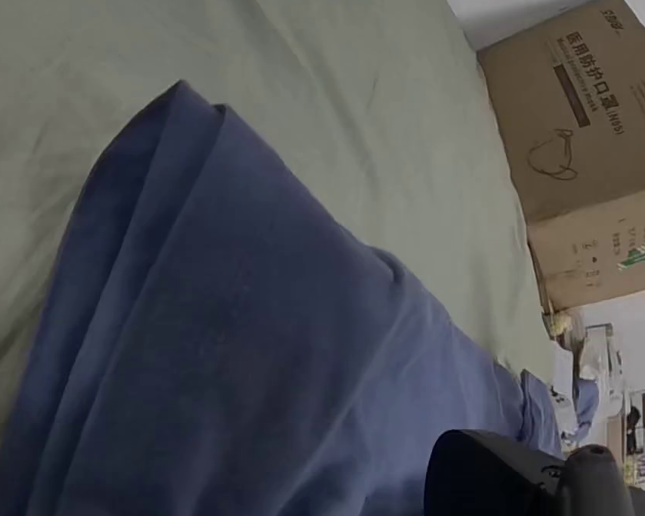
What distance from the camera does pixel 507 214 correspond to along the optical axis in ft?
2.282

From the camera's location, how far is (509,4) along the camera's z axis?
1.031m

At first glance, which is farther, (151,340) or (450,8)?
(450,8)

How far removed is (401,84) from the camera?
370 millimetres

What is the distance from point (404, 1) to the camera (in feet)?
1.709

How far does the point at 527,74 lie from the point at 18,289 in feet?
4.047

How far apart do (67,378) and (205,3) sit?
165 mm

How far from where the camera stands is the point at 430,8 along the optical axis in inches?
27.66

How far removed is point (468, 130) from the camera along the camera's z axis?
59.1cm

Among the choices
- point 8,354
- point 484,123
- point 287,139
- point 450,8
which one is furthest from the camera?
point 450,8

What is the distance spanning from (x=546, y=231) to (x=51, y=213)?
0.977 metres

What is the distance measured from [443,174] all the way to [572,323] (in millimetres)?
1130

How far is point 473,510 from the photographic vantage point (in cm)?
7.5

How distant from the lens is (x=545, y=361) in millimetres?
857

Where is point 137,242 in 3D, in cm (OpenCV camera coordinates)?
(-4.2, -0.3, 9.5)

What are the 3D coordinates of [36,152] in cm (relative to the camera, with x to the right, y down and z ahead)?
(-7.3, -2.7, 9.4)

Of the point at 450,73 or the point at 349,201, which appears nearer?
the point at 349,201

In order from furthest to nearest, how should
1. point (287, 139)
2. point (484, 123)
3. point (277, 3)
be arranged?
point (484, 123), point (277, 3), point (287, 139)

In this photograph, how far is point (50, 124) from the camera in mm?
98

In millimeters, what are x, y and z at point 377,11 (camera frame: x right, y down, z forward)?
(66, -238, 389)

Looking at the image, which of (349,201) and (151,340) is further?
(349,201)

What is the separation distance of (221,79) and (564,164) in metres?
0.936
